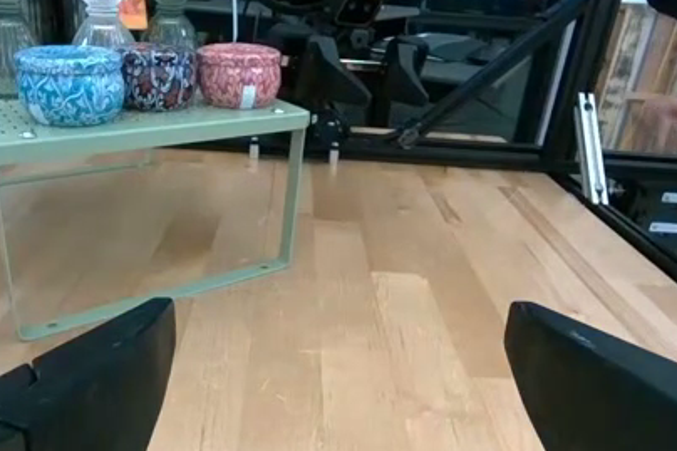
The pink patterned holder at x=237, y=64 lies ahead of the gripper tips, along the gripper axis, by 29.8 cm.
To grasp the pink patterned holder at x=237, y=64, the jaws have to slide left.
